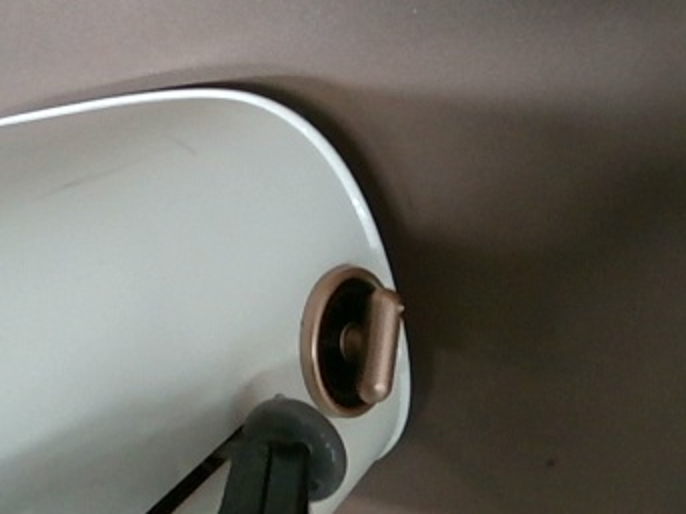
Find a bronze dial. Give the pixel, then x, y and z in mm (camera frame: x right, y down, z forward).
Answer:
[353, 341], at (3, 22, 204)

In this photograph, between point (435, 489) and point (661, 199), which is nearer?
point (661, 199)

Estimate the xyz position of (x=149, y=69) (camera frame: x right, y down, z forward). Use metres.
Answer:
(-0.067, -0.065, 0.263)

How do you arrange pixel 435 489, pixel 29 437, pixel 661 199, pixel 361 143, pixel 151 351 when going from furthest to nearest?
pixel 435 489 > pixel 361 143 > pixel 661 199 > pixel 151 351 > pixel 29 437

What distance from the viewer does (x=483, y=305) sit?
0.233 m

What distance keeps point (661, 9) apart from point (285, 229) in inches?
4.04

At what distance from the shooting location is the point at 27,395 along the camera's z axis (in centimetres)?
13.6

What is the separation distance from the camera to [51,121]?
24.3cm

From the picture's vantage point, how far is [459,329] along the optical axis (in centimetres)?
24.1

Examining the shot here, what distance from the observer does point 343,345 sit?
202 millimetres

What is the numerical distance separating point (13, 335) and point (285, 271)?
70 millimetres

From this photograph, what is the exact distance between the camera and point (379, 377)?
0.656 ft

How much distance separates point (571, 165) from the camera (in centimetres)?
20.0

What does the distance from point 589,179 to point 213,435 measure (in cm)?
11.3

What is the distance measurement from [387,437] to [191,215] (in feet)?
0.324

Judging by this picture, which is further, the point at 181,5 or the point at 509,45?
the point at 181,5

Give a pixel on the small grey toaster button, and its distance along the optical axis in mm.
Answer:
(321, 441), 158 mm

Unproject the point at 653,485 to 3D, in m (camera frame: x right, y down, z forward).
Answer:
(0.090, 0.066, 0.228)

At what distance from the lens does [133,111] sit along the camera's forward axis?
22.8 cm
